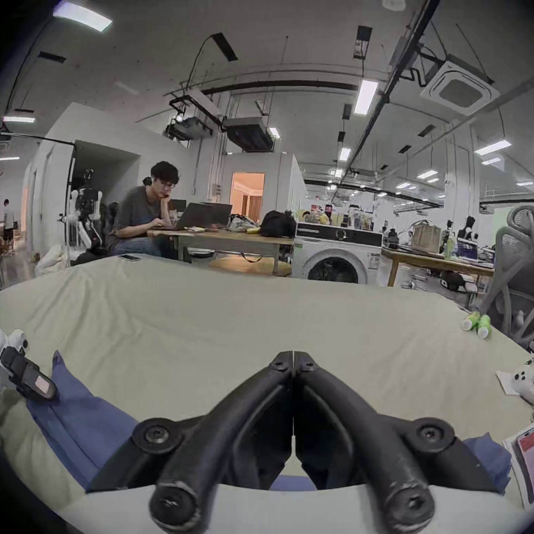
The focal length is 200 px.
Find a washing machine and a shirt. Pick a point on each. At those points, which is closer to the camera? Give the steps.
Washing machine: pixel (328, 253), depth: about 128.2 cm
Shirt: pixel (136, 210), depth: about 115.1 cm
Depths: 115.1 < 128.2
Closer to the camera: shirt
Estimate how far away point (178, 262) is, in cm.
103.4
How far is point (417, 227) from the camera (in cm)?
129.1
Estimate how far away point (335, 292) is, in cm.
81.6
